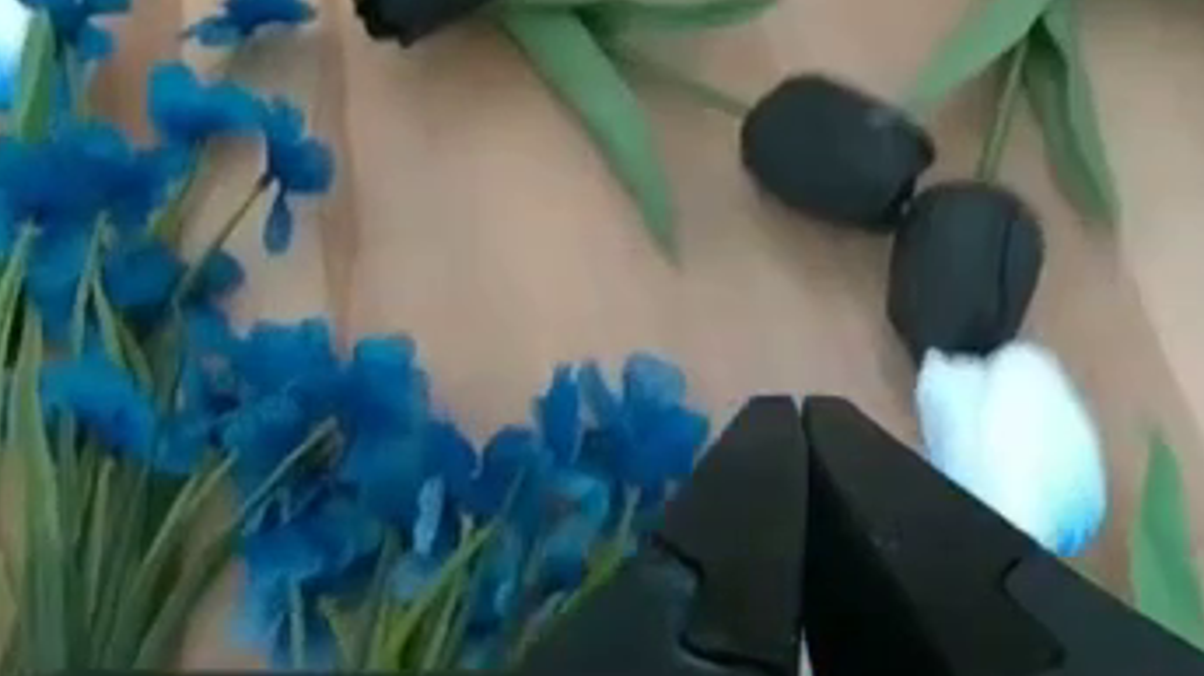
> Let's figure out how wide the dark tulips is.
I'd say 3.4 cm.
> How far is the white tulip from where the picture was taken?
About 22.9 cm from the camera.
